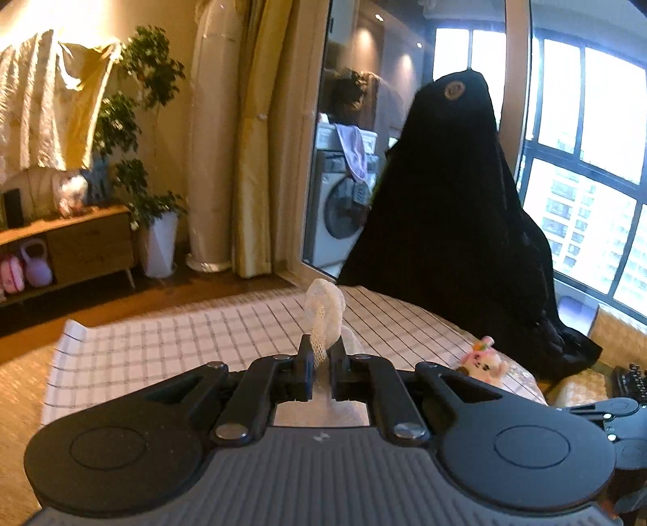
(1) Is the checked table @ (170, 344) set back farther from the camera than the point at (99, 128)? (Y/N)
Solution: N
(2) The point at (537, 177) is further than the point at (208, 328) by how much?
Solution: 1.43 m, approximately.
(3) Which is the more distant of the point at (348, 119) and the point at (247, 145)?
Solution: It would be the point at (348, 119).
